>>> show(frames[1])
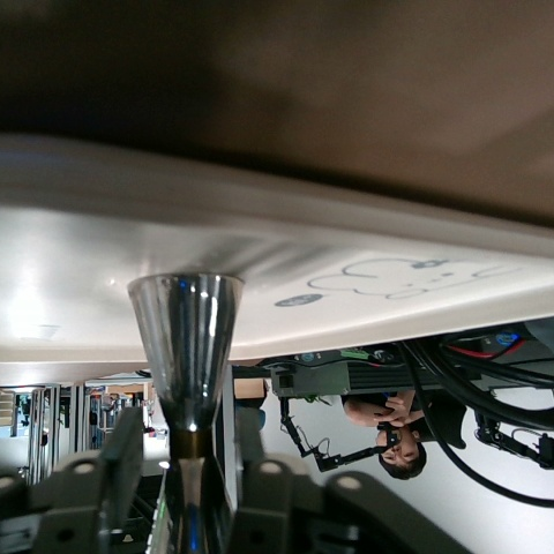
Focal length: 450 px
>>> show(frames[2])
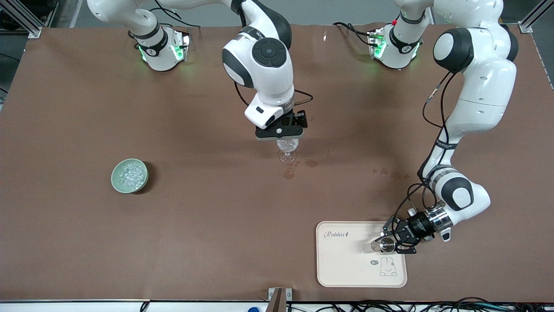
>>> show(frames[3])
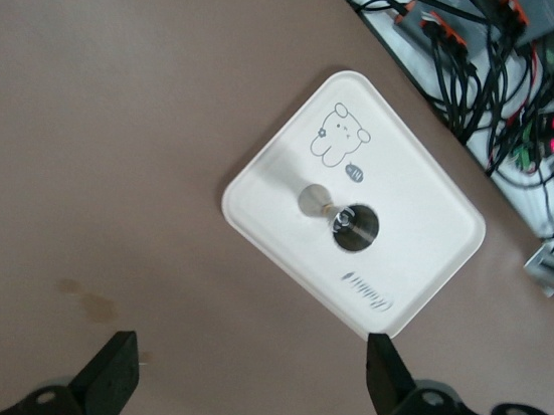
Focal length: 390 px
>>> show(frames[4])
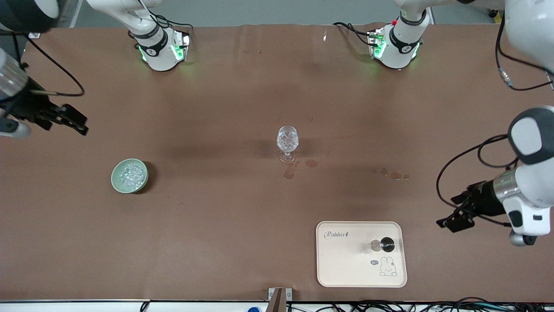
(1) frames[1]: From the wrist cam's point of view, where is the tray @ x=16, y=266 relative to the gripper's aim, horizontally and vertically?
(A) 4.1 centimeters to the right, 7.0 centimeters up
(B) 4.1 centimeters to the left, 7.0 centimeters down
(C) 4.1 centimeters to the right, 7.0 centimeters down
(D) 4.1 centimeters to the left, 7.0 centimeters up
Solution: (D)
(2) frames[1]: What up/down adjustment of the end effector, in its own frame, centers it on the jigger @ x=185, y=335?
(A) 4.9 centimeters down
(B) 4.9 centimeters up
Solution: (B)
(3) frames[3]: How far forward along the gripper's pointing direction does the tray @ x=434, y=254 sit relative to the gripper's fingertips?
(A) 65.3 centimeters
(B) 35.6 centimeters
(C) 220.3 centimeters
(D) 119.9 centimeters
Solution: (B)
